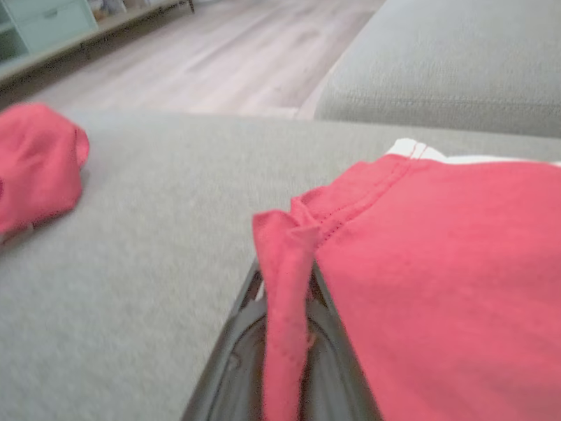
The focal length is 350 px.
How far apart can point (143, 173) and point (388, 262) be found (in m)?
0.22

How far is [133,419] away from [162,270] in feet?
0.26

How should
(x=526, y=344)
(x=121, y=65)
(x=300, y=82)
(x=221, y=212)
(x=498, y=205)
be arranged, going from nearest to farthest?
(x=526, y=344), (x=498, y=205), (x=221, y=212), (x=300, y=82), (x=121, y=65)

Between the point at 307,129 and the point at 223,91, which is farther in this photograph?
the point at 223,91

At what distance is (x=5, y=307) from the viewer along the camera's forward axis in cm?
19.8

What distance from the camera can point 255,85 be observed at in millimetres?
1431

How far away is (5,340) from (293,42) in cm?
188.2

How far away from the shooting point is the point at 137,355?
6.27 inches

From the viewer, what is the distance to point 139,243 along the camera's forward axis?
0.22 m

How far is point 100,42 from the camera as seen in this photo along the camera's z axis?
100.58 inches

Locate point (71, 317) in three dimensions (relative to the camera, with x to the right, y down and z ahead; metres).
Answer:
(-0.114, 0.058, 0.184)

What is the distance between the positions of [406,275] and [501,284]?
38 millimetres

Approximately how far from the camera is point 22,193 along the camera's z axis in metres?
0.24

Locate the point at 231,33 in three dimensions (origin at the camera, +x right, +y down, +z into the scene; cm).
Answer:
(-29.4, -106.5, 213.0)

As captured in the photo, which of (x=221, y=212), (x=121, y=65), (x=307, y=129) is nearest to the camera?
(x=221, y=212)

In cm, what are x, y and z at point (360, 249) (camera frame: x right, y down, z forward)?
(3.6, 1.8, 15.4)

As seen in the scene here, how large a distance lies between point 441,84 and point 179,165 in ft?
1.06

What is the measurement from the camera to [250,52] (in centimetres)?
179.2

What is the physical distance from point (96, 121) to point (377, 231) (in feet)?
1.21

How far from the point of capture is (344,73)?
0.50m

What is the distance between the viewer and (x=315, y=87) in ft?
4.32

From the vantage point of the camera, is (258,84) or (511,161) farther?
(258,84)

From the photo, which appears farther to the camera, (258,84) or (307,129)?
(258,84)
